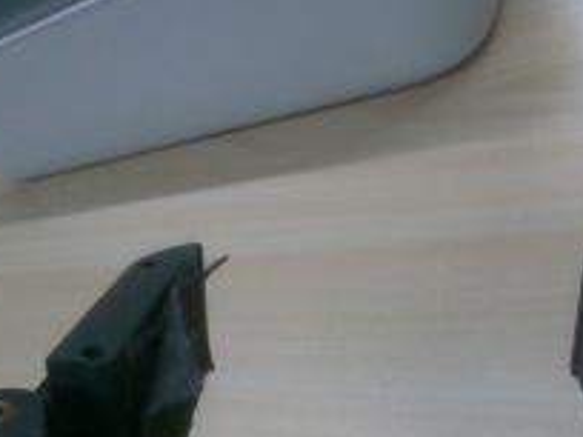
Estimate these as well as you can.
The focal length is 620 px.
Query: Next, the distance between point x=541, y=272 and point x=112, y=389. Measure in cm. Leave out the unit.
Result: 13.0
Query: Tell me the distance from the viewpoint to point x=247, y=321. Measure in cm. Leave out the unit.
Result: 21.8
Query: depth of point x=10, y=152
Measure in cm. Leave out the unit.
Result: 33.4
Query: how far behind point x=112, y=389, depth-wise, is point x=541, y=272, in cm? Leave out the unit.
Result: 9.6
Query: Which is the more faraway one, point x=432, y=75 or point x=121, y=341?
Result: point x=432, y=75
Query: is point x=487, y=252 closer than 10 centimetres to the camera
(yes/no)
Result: No.
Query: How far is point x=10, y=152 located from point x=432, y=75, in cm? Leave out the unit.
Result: 22.4
